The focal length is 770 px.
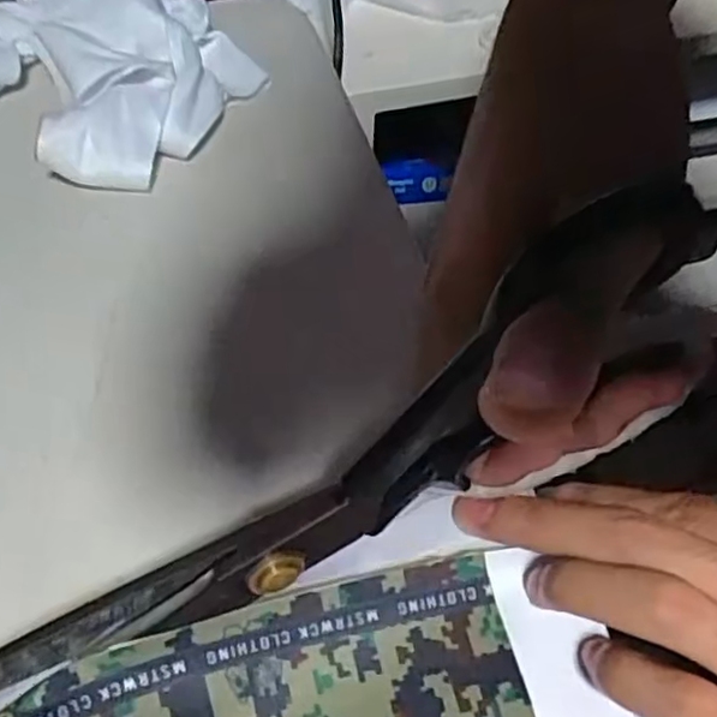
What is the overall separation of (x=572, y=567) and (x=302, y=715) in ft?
0.271

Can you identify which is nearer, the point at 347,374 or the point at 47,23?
the point at 347,374

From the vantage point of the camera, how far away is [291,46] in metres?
0.400

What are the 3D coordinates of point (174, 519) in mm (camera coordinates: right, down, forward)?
(-59, 51, 239)

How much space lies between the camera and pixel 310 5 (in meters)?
0.628

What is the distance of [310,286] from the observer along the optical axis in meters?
0.301

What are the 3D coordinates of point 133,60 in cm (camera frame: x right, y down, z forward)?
(-9.9, -12.9, 34.6)

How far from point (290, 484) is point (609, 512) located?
0.097 metres

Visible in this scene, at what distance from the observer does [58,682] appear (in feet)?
0.617

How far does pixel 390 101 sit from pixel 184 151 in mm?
265

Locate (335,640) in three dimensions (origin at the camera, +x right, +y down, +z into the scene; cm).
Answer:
(-0.6, 7.9, 21.0)

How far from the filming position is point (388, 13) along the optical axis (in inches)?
24.41

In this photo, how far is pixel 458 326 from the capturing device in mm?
189

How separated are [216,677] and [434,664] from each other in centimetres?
6.0

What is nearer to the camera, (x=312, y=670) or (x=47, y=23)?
(x=312, y=670)

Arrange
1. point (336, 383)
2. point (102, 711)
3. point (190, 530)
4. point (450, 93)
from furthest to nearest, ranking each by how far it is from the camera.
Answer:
point (450, 93), point (336, 383), point (190, 530), point (102, 711)

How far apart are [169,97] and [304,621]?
9.17 inches

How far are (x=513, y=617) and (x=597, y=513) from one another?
39 mm

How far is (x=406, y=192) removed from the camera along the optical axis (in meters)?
0.723

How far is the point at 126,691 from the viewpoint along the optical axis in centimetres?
19.2

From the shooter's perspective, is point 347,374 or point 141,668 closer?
point 141,668

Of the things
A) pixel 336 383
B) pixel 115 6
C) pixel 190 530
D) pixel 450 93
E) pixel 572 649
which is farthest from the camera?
pixel 450 93

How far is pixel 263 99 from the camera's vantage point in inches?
14.52
